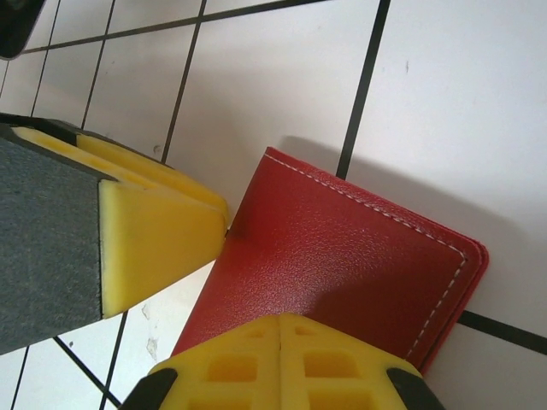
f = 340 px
Q1. What's the distance from my viewpoint to the spot at pixel (x=273, y=32)?
A: 143 millimetres B: 48 millimetres C: 83 millimetres D: 247 millimetres
A1. A

Q2. Does the spot at pixel (x=173, y=113) appear deeper in the image than the spot at pixel (x=62, y=154)?
A: No B: Yes
A2. B

Q3. Camera distance of the spot at pixel (x=128, y=117)?
A: 200 millimetres B: 534 millimetres C: 327 millimetres D: 874 millimetres
A3. A

Q4. i need the depth for the spot at pixel (x=326, y=19)
A: 65 millimetres B: 128 millimetres
A4. B

Q5. What is the Euclidean distance between the spot at pixel (x=273, y=32) and the spot at pixel (x=326, y=19)?
A: 13 millimetres B: 25 millimetres
A5. B

